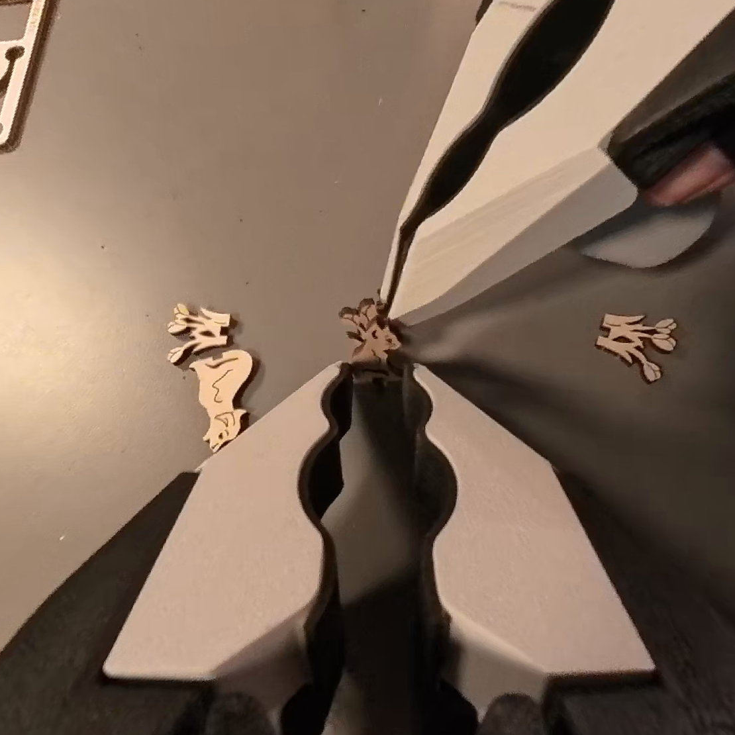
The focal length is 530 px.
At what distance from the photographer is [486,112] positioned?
118 mm

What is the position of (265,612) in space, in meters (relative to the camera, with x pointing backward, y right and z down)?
(-0.068, -0.013, 0.033)

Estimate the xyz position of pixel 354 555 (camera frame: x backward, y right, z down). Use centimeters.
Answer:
(-13.8, -0.3, 5.1)

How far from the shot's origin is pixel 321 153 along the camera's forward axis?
0.19 m

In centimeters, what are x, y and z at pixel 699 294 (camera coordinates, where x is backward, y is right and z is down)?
(-15.3, 9.5, -2.0)

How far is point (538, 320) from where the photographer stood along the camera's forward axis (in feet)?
0.52

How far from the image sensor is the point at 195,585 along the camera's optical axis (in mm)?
72

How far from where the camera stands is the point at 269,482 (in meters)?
0.09

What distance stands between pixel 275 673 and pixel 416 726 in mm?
78

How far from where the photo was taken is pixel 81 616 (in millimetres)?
68

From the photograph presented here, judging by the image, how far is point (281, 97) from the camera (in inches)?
8.03

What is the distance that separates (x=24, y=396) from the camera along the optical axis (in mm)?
170

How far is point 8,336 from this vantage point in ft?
0.59
